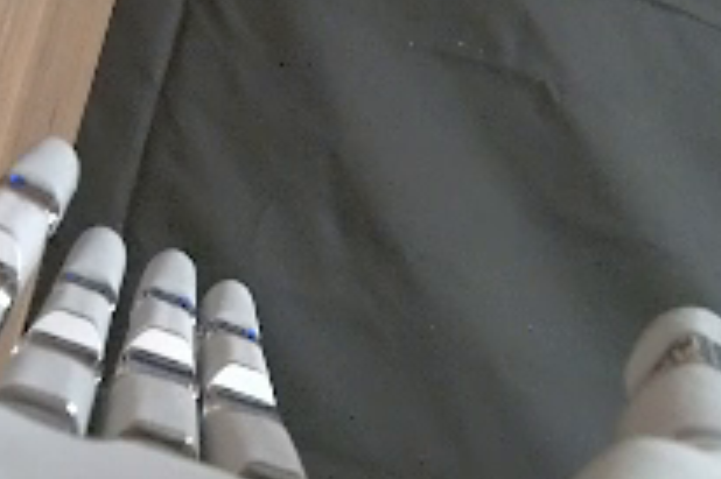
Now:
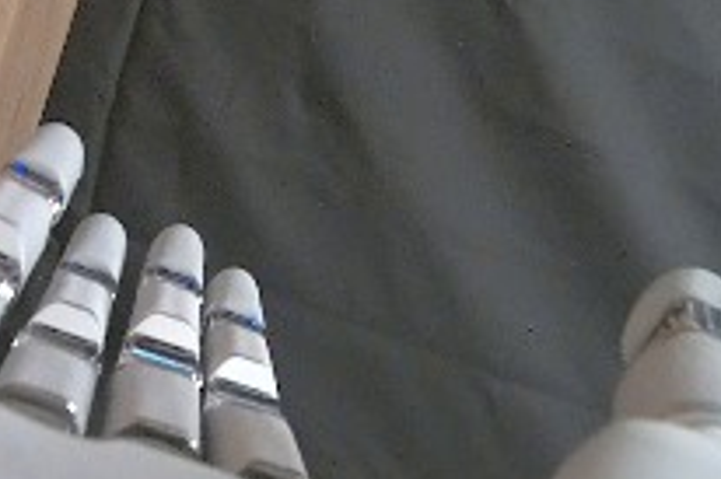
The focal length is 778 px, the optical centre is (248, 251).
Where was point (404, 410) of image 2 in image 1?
out of view
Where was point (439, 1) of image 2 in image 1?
[477, 106]
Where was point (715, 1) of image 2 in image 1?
out of view
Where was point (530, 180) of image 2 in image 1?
[601, 294]
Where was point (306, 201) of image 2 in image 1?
[348, 339]
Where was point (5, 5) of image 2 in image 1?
out of view
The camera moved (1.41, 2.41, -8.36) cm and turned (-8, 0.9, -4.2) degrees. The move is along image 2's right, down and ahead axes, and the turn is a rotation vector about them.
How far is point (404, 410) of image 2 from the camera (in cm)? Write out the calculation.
Same point in image 1: out of view, so can't triangulate
Depth by eye ≈ 70.3 cm
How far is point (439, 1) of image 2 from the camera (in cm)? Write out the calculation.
Same point in image 1: (477, 106)
Lens distortion: small, but non-square pixels can throw off triangulation
Depth by eye ≈ 66.7 cm
